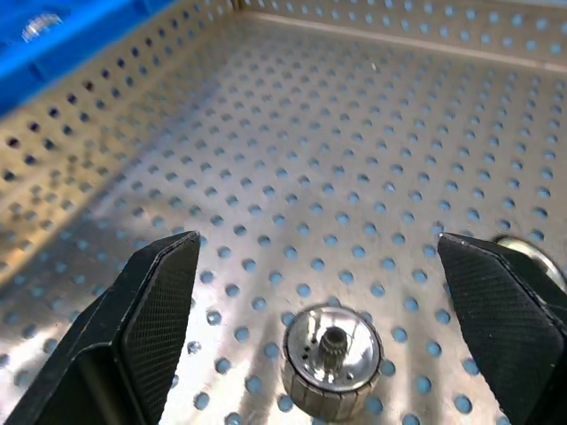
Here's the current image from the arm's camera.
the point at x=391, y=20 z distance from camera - 0.280 meters
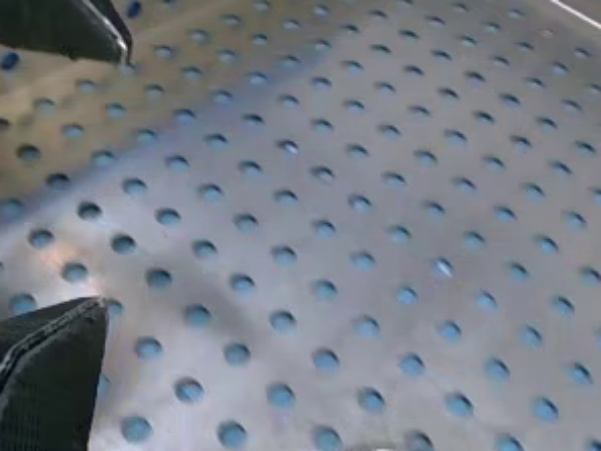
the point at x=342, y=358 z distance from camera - 0.195 meters
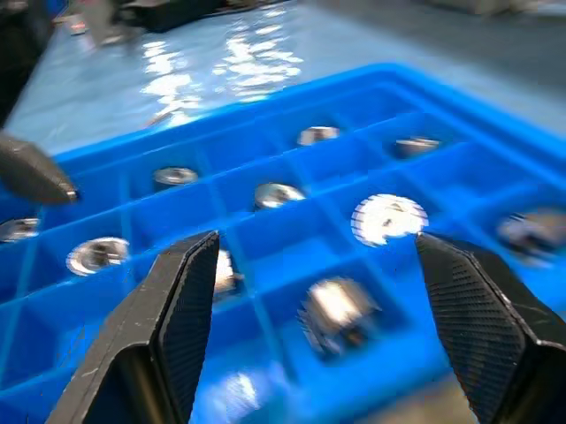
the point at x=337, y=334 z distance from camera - 0.141 meters
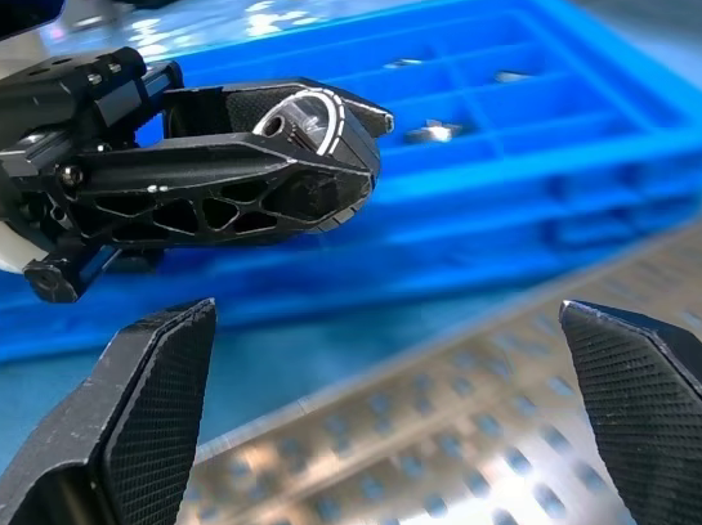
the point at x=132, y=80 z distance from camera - 0.152 meters
